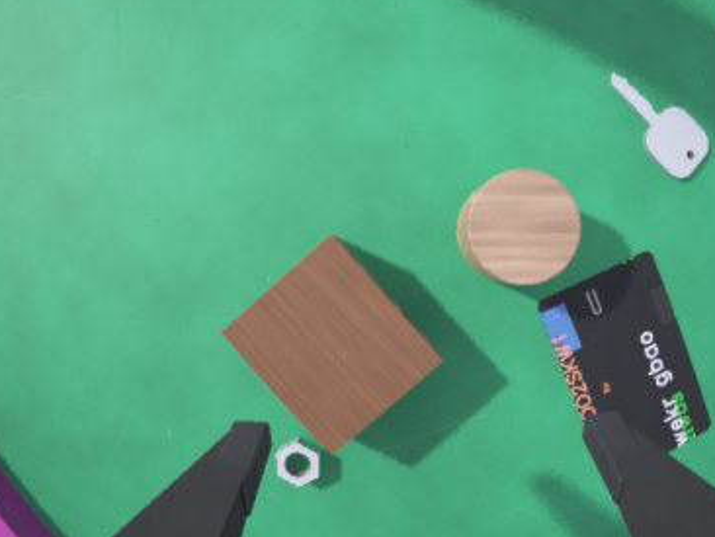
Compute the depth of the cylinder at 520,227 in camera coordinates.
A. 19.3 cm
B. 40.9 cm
A.
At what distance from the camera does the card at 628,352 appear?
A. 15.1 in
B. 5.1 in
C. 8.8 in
C.
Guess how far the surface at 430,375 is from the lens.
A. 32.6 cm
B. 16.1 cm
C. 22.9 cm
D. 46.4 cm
C.
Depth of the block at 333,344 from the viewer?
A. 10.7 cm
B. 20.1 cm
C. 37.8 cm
B.
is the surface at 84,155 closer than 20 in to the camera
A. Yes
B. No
A.
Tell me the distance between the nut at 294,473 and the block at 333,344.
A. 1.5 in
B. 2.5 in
B.
